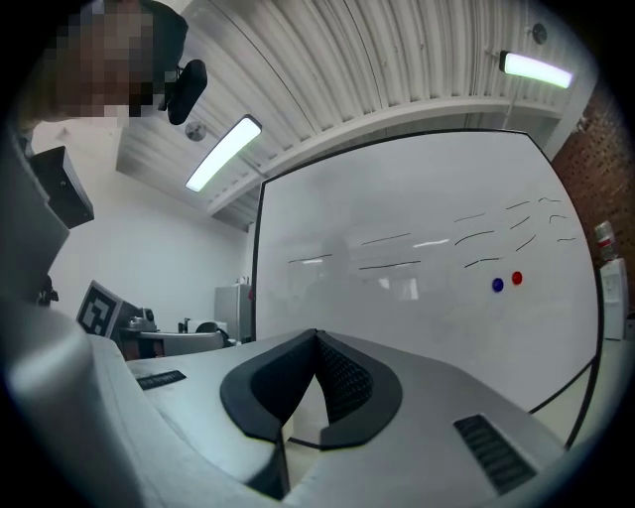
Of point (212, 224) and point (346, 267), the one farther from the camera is point (212, 224).
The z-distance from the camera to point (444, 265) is 26.6 centimetres.
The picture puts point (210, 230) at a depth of 237.7 centimetres.
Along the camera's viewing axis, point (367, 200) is 37.5 centimetres out.
